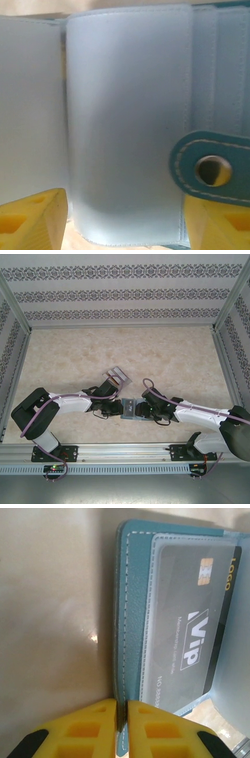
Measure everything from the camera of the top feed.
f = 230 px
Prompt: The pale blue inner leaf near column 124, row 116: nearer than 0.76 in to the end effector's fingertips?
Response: no

